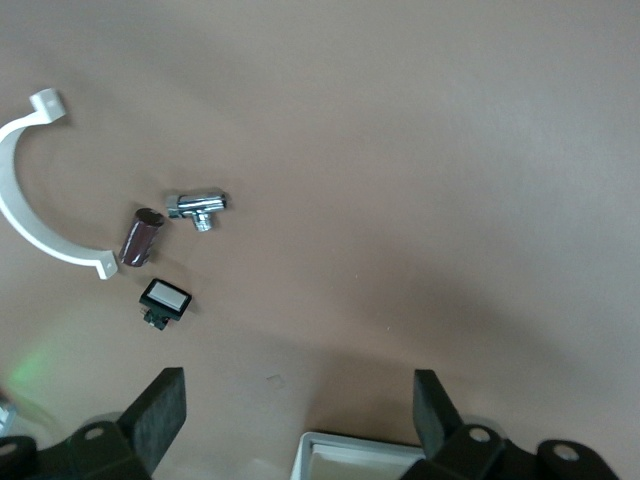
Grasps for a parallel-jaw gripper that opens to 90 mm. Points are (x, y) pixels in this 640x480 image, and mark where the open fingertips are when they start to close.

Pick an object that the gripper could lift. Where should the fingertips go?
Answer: [[145, 275], [196, 306]]

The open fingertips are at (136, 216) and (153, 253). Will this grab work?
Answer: No

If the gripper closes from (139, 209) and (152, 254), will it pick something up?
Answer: No

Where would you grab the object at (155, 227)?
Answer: [[124, 225], [165, 245]]

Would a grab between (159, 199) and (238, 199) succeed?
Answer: Yes

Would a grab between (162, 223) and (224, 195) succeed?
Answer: No

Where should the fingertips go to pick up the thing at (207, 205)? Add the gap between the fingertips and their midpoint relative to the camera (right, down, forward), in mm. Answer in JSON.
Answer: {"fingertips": [[195, 183], [206, 234]], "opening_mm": 58, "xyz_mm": [-128, -36, 407]}

